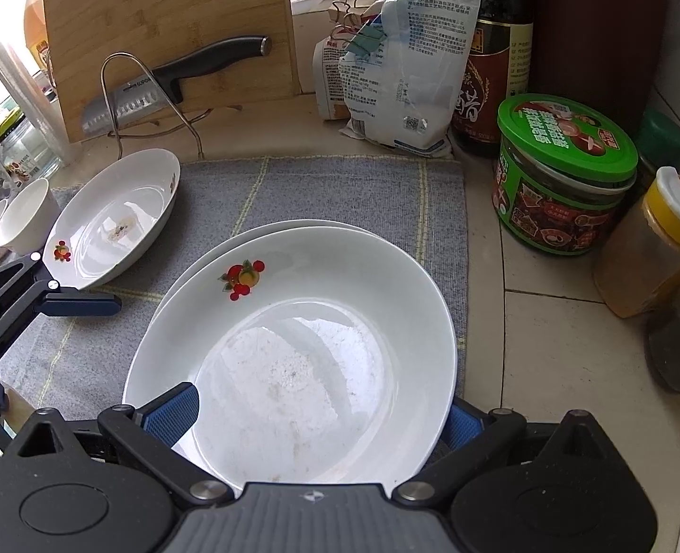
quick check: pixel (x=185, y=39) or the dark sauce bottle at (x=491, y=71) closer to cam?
the dark sauce bottle at (x=491, y=71)

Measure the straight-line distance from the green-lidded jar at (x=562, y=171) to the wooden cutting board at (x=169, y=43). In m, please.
0.361 m

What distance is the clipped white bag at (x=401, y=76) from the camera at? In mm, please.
243 mm

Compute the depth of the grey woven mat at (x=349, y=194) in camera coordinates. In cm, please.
27.8 cm

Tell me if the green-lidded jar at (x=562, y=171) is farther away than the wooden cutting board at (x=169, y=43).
nope

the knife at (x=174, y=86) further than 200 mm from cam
yep

